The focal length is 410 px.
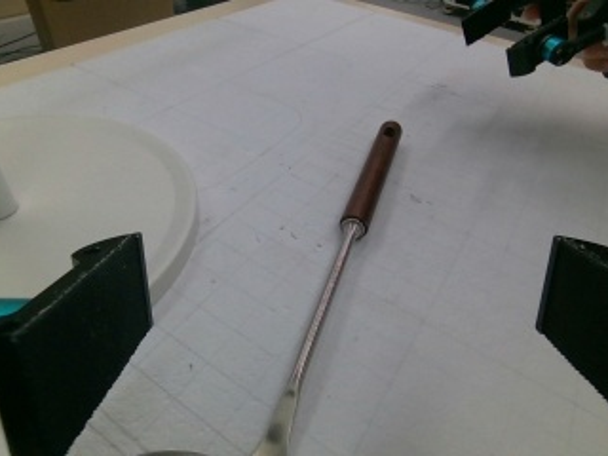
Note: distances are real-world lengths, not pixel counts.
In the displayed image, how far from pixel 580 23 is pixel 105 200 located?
0.33 m

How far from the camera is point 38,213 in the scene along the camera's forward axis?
0.735 feet

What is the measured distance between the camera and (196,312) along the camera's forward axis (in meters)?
0.20

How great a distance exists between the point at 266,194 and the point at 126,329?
191 millimetres

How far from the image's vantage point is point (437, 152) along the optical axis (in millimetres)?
328

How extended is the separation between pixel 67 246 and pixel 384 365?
0.17 m

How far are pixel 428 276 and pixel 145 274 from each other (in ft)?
0.57

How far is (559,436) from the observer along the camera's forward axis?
17.0 centimetres

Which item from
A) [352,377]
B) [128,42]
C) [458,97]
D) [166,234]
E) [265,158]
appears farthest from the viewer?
[128,42]

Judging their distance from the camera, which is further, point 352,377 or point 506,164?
point 506,164

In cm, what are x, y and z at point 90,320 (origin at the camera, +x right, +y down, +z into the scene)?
(-3.7, 1.6, 7.1)

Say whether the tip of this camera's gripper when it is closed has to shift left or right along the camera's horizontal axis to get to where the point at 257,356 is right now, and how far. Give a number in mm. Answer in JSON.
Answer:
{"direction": "left", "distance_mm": 30}

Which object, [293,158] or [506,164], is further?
[506,164]

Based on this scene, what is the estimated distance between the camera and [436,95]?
15.93 inches

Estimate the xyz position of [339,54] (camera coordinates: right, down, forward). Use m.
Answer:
(0.039, -0.196, 0.463)

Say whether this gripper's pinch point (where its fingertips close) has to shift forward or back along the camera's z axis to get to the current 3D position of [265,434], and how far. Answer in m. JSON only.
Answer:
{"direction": "forward", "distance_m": 0.046}

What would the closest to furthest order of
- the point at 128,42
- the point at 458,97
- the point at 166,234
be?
the point at 166,234
the point at 458,97
the point at 128,42

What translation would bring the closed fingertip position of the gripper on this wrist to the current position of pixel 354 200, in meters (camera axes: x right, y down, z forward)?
(0.021, -0.024, 0.138)

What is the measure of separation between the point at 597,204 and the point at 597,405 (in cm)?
17.0

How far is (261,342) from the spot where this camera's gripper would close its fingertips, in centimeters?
9.2

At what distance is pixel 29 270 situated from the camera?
0.20 m

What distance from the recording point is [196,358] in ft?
0.59

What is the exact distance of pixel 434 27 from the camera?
57.0cm

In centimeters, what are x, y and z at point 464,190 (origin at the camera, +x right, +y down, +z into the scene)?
(11.4, -2.6, 29.2)

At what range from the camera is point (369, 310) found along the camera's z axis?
0.21m

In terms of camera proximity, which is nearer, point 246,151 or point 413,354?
point 413,354

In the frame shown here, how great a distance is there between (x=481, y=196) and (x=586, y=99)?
25.3 centimetres
